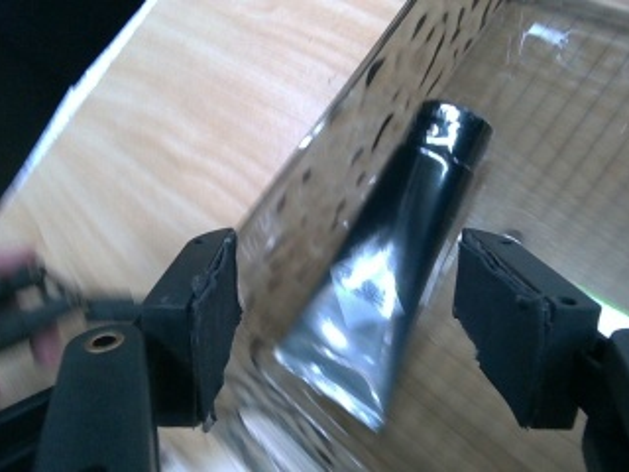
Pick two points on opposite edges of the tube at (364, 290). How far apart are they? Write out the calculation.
Actual size ≈ 14.3 cm
Opposite edges: (326, 395), (434, 103)
Size in the image = √((434 - 326)² + (395 - 103)²) = 311 px
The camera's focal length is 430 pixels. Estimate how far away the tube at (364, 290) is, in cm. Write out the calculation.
Depth = focal length · actual size / size in the image = 430 · 14.3 / 311 = 19.8 cm
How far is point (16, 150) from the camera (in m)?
0.996
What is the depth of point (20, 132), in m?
0.987
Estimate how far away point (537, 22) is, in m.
0.226
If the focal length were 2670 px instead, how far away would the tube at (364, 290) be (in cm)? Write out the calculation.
Depth = focal length · actual size / size in the image = 2670 · 14.3 / 311 = 122.8 cm
